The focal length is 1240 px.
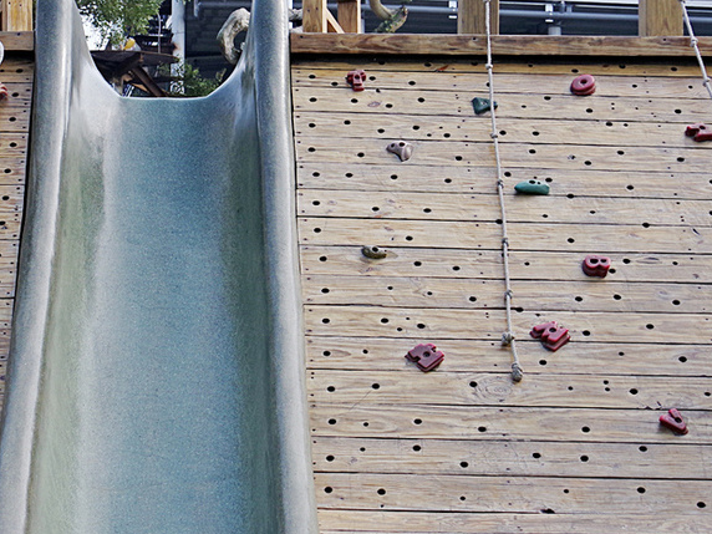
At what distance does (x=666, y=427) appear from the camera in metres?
4.34

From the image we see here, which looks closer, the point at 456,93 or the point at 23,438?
the point at 23,438

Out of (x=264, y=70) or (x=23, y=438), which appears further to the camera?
(x=264, y=70)

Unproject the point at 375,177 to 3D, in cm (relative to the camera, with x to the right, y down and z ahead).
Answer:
(8, -38, 526)

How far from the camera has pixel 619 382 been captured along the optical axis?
4500 mm

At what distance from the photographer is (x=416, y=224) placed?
16.6 ft

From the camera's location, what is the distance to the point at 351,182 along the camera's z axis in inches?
206

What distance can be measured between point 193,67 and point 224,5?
7.54 ft

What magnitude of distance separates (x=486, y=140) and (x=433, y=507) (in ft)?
6.55

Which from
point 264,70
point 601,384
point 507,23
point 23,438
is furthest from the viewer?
point 507,23

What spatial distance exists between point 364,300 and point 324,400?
1.71ft

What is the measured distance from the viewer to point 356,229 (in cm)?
501

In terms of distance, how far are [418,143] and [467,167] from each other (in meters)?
0.25

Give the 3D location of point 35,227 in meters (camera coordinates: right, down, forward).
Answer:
(-1.21, -0.15, 4.59)

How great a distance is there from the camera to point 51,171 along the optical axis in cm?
486

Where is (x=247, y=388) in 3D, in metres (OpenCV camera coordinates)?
(-0.39, 0.43, 4.40)

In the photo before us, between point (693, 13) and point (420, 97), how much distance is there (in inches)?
595

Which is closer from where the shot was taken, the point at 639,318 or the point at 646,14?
the point at 639,318

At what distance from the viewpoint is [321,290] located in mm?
4747

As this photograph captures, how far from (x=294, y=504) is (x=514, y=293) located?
4.93 ft

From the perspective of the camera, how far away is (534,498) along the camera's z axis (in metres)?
4.07

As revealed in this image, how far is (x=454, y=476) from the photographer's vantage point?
13.5 ft

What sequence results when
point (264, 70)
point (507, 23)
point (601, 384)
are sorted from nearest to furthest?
point (601, 384), point (264, 70), point (507, 23)
